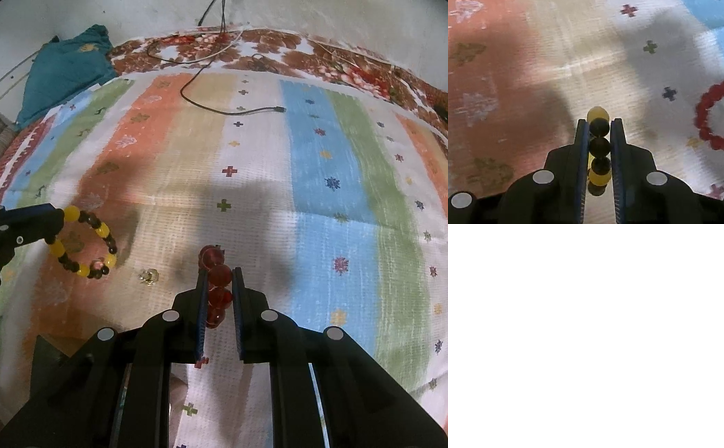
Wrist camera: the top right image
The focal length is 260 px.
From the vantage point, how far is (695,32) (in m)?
0.285

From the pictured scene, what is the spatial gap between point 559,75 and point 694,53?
0.152 m

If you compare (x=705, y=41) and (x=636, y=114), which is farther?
(x=705, y=41)

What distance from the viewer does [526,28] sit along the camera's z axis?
275 mm

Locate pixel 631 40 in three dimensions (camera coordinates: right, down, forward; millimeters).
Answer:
(50, -78, 278)

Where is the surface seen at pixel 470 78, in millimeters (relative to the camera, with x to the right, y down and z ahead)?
(-118, -31, 248)

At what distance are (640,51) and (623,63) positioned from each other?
25 millimetres

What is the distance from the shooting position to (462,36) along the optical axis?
0.864 feet

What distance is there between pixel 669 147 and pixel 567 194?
0.608ft

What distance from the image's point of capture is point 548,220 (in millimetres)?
72

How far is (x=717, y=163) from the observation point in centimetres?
24.0

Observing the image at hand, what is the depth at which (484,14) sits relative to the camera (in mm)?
276

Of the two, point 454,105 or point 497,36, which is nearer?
point 454,105

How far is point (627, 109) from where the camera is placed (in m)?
0.255

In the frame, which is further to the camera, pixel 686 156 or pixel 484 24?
pixel 484 24

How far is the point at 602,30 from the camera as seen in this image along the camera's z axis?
0.281 meters

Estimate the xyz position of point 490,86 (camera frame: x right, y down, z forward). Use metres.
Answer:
(-0.095, -0.023, 0.249)

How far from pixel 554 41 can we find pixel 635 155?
20.6 cm

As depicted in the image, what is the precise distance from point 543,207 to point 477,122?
0.184 metres

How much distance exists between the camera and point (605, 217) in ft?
0.718

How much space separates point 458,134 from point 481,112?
0.102 feet
